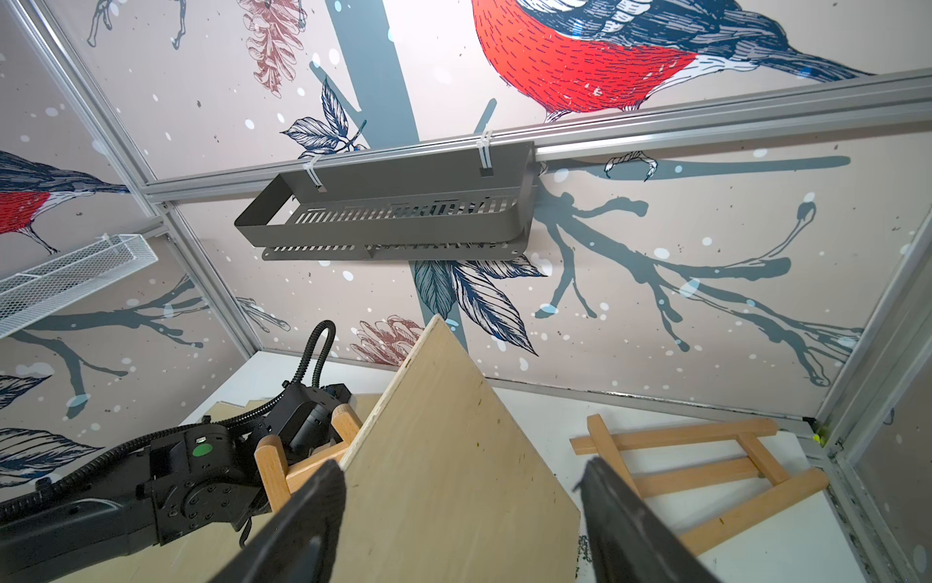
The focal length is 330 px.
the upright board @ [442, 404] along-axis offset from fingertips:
13.9 centimetres
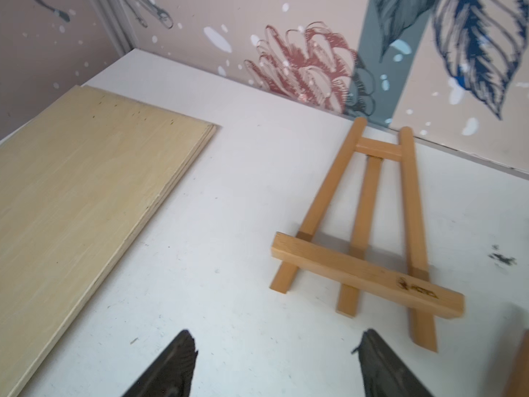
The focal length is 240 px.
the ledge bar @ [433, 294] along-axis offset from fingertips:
11.0 centimetres
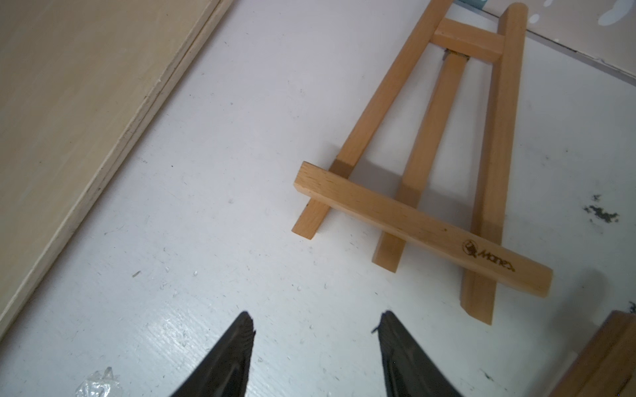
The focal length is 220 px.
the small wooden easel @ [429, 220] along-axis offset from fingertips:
7.5 centimetres
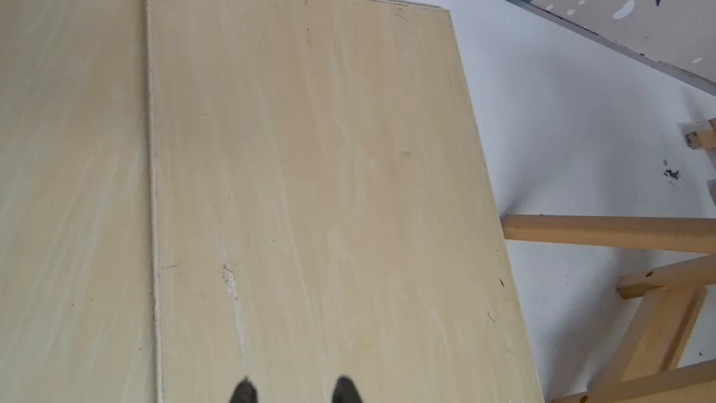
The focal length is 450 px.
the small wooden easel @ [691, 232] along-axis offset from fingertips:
16.8 centimetres
